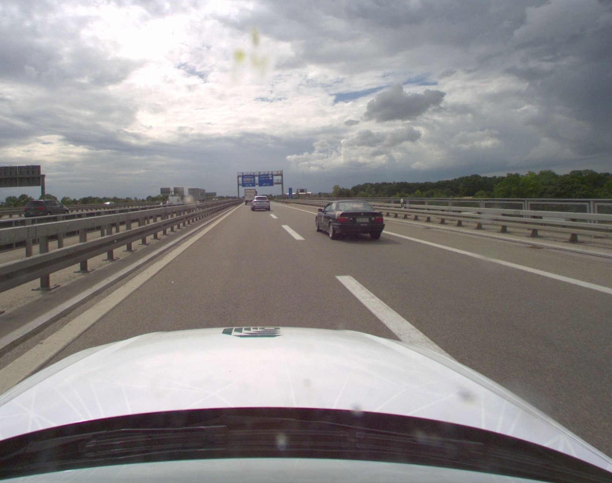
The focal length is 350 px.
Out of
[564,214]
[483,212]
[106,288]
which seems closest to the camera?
[106,288]

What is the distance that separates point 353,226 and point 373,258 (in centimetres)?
255

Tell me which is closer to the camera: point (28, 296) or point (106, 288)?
point (28, 296)

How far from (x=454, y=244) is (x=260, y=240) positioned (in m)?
5.82

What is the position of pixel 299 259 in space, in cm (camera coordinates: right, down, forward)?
(-21, 40, 839)

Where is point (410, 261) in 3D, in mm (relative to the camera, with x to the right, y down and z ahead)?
(2190, 398, 8392)

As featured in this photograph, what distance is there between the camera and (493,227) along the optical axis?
15.0 metres

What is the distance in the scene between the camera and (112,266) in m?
7.05

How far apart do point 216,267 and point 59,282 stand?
9.61 ft

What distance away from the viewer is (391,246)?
10.7 meters

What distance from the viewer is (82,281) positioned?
568cm

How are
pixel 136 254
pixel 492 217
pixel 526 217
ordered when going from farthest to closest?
pixel 492 217, pixel 526 217, pixel 136 254

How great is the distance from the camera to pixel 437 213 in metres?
17.7

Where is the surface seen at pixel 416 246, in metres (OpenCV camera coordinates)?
(3.03, 0.08, 10.92)

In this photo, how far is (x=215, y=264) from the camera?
7.69 meters

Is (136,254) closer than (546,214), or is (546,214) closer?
(136,254)

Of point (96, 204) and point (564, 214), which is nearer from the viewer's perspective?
point (564, 214)

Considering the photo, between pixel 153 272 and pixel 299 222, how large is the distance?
13121 millimetres

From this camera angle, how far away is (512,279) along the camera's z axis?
6.93 metres

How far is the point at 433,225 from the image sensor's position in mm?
17087

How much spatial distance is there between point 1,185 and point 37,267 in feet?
261

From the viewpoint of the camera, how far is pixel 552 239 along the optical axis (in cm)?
1164

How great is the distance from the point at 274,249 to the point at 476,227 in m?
9.13
